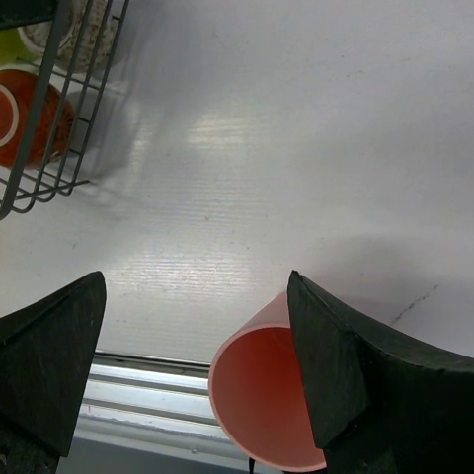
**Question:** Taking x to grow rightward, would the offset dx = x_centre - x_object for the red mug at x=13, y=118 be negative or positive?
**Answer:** positive

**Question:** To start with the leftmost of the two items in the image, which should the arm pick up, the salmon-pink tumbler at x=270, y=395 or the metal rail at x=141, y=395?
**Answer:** the metal rail

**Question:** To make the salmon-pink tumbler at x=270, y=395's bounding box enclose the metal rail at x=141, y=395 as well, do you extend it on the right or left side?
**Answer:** left

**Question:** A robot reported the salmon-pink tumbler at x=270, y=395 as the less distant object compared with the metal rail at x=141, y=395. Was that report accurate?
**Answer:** yes

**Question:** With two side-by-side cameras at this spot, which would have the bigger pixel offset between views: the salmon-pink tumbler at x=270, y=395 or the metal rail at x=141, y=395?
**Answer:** the salmon-pink tumbler

